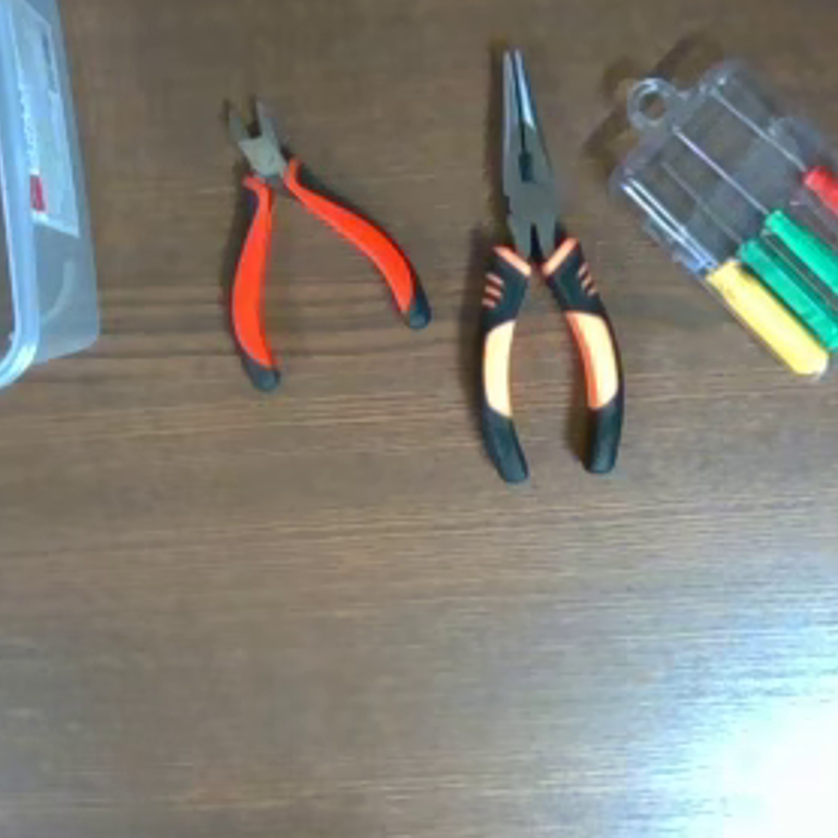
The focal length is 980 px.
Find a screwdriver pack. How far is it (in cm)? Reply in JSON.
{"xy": [752, 203], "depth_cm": 38.8}
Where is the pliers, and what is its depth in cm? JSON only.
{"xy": [544, 248], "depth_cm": 38.3}
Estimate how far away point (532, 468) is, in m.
0.393
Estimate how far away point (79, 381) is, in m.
0.392
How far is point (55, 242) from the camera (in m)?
0.338
